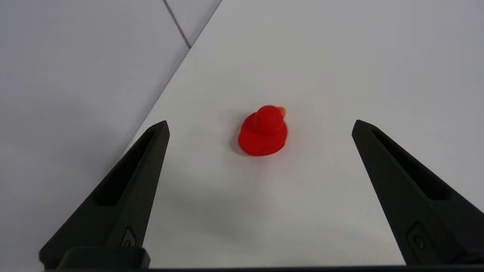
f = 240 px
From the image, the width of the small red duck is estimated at 4cm.
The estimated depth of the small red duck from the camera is 23cm.
